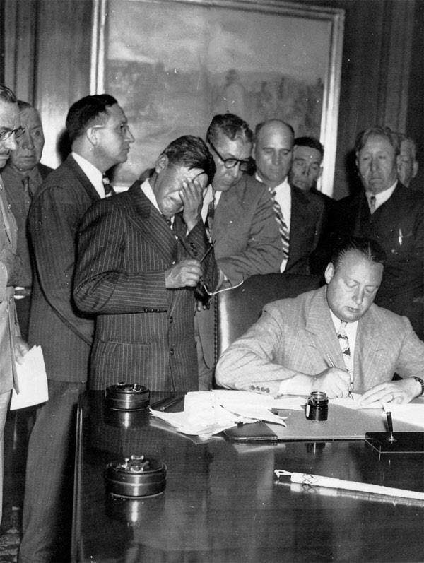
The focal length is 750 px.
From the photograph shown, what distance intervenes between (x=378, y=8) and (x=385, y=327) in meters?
3.24

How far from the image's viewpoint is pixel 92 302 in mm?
2572

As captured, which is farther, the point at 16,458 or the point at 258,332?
the point at 16,458

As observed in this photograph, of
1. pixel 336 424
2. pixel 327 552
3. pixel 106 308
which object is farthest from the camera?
pixel 106 308

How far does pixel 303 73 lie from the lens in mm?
5238

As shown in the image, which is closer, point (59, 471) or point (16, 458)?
point (59, 471)

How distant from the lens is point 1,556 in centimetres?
281

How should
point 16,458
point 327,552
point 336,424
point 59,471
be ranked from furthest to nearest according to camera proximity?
point 16,458 > point 59,471 > point 336,424 > point 327,552

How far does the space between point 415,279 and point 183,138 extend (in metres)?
1.55

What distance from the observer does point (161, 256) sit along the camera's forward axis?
2.71 metres

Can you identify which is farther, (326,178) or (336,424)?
(326,178)

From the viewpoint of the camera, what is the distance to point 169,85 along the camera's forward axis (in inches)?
196

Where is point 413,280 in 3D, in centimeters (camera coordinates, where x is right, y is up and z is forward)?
(99, 1, 369)

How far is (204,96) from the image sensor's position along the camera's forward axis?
5.07 meters

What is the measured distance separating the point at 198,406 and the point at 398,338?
110cm

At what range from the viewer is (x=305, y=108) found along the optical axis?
17.3 ft

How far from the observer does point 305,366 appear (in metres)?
2.76

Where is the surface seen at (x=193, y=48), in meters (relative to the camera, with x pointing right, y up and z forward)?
(-0.12, 1.56, 5.00)

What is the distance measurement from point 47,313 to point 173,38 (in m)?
2.53

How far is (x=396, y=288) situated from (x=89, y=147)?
163 centimetres

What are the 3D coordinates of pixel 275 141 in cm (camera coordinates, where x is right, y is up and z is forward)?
(33, 74, 393)

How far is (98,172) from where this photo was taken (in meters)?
3.30

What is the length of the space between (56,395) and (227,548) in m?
2.10
